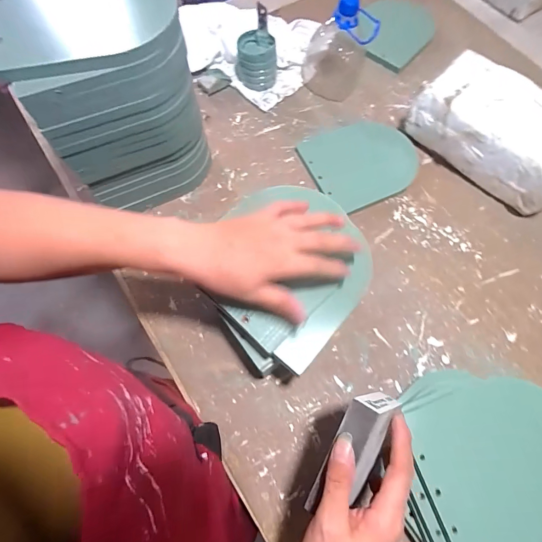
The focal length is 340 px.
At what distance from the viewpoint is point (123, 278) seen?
1.595 ft

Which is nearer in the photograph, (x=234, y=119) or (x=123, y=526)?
(x=123, y=526)

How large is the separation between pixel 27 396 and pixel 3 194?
7.72 inches

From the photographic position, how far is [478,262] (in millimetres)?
480

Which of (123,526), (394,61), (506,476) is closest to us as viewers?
(123,526)

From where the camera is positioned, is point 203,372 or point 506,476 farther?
point 203,372

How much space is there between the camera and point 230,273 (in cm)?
29.0

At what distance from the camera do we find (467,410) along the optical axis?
33.5cm

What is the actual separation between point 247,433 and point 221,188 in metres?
0.357

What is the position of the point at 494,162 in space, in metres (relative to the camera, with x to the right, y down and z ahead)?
(0.325, -0.154, 0.474)

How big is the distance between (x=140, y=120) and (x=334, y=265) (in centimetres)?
27.4

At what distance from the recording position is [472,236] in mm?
497

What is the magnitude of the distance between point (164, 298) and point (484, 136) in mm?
495

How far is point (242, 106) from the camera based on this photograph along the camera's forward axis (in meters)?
0.616

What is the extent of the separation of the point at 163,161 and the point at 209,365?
27.5 cm

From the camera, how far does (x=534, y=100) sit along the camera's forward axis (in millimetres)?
451

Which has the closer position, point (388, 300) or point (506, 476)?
point (506, 476)

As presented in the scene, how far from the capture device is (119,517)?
18.8 cm

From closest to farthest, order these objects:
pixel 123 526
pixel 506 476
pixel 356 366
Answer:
pixel 123 526
pixel 506 476
pixel 356 366

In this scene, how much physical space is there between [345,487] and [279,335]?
14.3cm

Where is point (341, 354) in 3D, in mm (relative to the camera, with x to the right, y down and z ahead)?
(94, 111, 434)

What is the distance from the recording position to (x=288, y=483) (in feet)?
1.239

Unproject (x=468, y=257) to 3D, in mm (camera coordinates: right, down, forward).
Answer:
(295, -18, 484)
